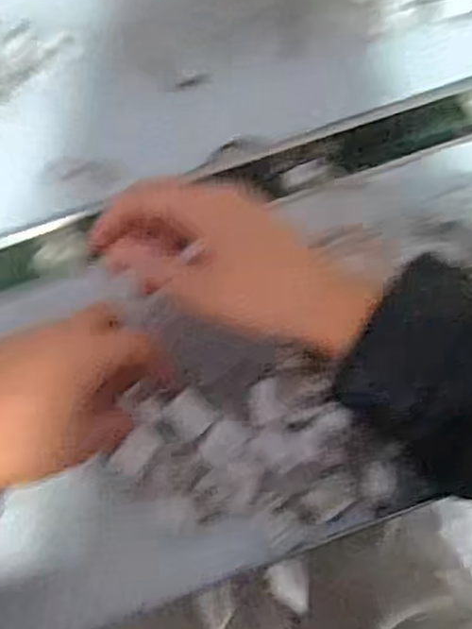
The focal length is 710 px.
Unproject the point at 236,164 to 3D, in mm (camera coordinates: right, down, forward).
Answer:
(1, -99, 496)

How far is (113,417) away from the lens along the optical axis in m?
0.40

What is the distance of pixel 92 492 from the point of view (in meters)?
0.39

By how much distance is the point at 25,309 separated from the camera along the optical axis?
0.46 m

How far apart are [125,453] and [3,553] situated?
0.09 meters

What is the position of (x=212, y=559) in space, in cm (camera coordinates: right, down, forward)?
(-1.3, 13.3, 37.0)

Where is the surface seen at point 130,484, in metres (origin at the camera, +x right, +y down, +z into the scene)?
(-0.059, 0.097, 0.391)

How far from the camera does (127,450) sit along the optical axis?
0.40 m

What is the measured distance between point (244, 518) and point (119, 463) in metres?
0.08

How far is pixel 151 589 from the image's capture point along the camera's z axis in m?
0.37

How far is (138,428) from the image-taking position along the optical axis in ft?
1.30

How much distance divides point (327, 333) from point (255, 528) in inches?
4.44

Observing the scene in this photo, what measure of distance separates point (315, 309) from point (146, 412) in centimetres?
11.1

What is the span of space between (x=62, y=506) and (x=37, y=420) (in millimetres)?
99

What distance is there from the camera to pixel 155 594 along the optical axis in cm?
37.3

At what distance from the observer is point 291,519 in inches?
14.60

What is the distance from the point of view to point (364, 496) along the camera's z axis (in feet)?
1.22

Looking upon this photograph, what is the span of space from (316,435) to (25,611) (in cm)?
18.6
